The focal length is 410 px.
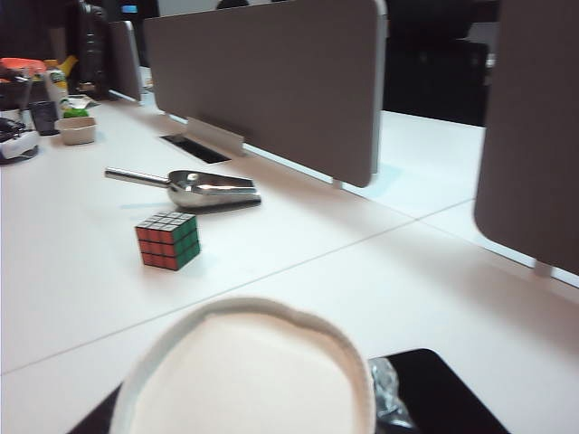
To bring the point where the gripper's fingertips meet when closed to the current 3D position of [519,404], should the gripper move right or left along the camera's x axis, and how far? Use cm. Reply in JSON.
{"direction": "right", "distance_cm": 19.5}

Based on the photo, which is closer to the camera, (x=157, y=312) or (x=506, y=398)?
(x=506, y=398)

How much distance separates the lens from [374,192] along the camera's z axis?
0.803 metres

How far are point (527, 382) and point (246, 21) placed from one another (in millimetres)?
844

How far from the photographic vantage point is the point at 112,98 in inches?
81.74

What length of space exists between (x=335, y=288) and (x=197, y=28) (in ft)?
2.925

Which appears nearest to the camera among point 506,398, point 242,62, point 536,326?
point 506,398

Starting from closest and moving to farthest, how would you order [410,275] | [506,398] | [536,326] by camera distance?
[506,398], [536,326], [410,275]

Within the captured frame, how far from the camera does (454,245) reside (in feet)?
1.962

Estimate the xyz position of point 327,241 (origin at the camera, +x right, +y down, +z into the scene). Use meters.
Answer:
(0.050, 0.039, 0.616)

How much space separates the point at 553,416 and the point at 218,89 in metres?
1.008

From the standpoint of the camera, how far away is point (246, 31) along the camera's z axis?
35.88 inches

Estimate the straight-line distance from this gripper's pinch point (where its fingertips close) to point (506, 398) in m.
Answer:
0.335

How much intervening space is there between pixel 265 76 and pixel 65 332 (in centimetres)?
65.8

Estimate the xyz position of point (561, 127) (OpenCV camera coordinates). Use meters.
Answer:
(0.293, -0.097, 0.454)

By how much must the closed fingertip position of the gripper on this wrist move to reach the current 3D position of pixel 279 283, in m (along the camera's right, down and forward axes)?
(-0.011, 0.048, 0.418)

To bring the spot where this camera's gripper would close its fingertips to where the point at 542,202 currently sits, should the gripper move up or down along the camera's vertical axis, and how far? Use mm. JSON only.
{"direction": "up", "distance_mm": 52}

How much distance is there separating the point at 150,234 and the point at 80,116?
3.358 feet

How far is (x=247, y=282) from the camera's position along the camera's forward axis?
0.517 m

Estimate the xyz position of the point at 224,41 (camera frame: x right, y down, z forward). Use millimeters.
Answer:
(-169, -423, 1000)

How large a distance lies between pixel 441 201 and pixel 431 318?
357 millimetres

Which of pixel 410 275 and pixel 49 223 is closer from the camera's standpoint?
pixel 410 275

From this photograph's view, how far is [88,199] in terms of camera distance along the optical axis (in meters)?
0.794

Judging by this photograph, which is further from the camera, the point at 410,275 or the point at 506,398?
the point at 410,275

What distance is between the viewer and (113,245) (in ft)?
2.017

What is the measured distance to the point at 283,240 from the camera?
2.029 feet

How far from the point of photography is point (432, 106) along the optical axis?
176.1 cm
